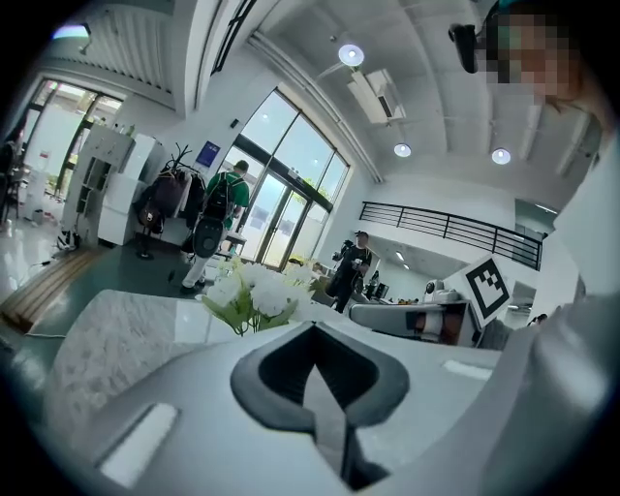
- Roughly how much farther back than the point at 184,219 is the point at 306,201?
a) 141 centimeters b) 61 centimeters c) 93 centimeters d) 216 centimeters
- d
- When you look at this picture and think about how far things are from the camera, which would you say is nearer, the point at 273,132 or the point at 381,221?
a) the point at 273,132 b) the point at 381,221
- a
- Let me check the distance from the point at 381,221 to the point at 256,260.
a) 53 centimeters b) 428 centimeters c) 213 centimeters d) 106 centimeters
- b
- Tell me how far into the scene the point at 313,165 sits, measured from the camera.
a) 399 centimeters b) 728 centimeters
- a
